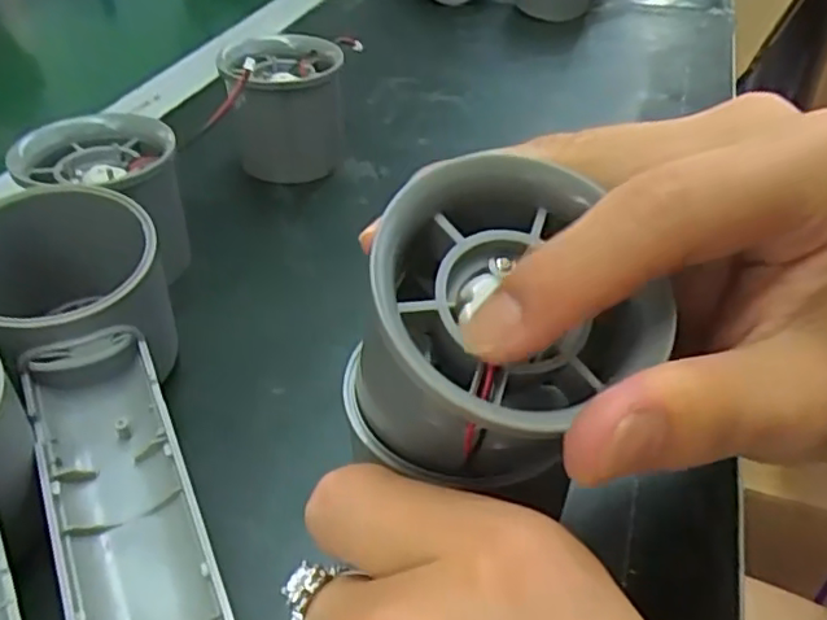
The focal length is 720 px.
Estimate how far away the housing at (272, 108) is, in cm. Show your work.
Edge pixels: (280, 34), (280, 183)
Real span ≈ 7.1 cm
Apparent span = 183 − 34 = 149 px
Distance = focal length × real span ÷ apparent span = 720 × 7.1 ÷ 149 = 34.3 cm
